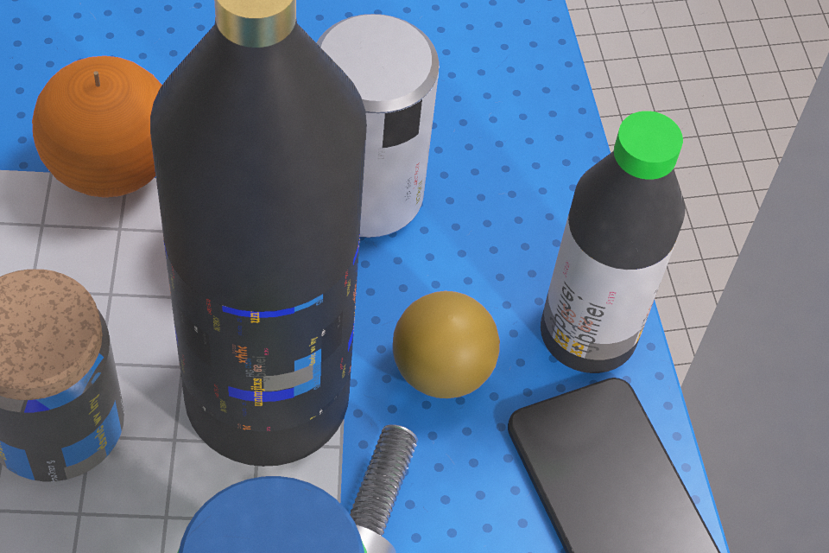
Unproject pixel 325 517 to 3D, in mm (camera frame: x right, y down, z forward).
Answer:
(-37, 100, 646)

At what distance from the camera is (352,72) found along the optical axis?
0.79 m

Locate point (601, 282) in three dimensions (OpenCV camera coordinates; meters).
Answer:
(0.093, 0.003, 0.771)

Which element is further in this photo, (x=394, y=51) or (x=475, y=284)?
(x=475, y=284)

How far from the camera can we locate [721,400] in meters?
1.59

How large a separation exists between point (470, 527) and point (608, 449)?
0.278 feet

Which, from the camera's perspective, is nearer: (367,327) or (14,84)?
(367,327)

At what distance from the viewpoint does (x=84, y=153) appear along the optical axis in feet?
2.73

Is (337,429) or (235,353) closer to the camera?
(235,353)

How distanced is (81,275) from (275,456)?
6.28 inches

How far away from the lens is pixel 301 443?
79.1cm

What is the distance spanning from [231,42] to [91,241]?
0.33 metres

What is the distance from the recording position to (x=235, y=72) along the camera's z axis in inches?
22.82

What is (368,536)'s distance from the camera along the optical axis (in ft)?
2.45

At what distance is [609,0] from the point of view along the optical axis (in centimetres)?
224.2

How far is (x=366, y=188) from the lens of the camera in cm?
83.8

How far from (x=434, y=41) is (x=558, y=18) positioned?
0.271 feet
